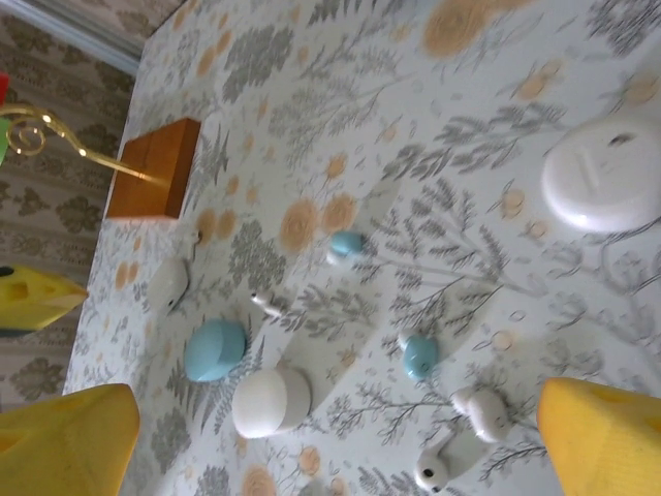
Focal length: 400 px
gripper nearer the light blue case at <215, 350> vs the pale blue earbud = the pale blue earbud
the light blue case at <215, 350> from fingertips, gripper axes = left: 9 cm, down: 13 cm and forward: 17 cm
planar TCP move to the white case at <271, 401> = left: 4 cm and down: 12 cm
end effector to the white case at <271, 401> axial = 12 cm
